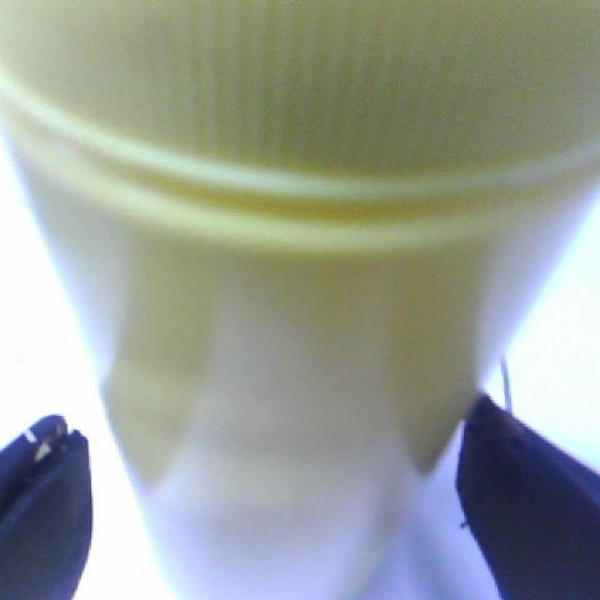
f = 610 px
| finger alignment to the cup (centimeters; count right and down as positive) | (+0.5, -4.8) |
| depth reading for the cup (centimeters) | 9.7 |
